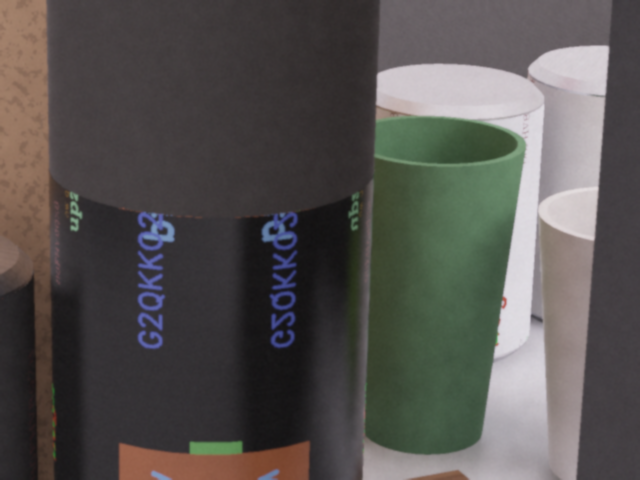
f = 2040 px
**Is it the case that the spot at <62, 383> lies farther from the camera than the cup at <437, 277>?**
no

**how far away is the spot at <506, 359> from the camera in this shot
In centimetres, please. Round it. Say it as you would aloud.**
eighty-four centimetres

**what depth is the spot at <332, 450> at
In centimetres, please. Round it. Say it as you would aloud.**
fifty-five centimetres

**From this vantage point, how far off is the spot at <227, 302>, in centimetres? Round it. Say it as you would aloud.**
fifty-two centimetres

